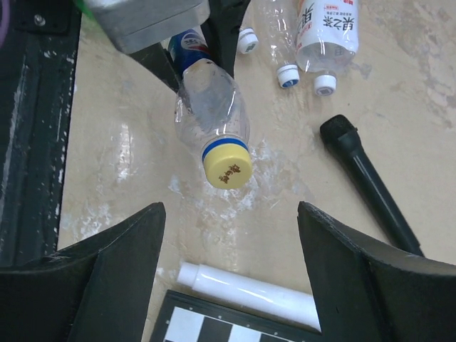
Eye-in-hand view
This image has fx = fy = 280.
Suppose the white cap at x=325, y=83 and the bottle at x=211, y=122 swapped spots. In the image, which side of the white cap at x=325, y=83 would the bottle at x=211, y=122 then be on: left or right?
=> right
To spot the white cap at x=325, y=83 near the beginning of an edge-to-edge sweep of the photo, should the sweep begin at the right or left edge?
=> right
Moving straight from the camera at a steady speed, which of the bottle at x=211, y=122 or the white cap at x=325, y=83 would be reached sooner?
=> the bottle
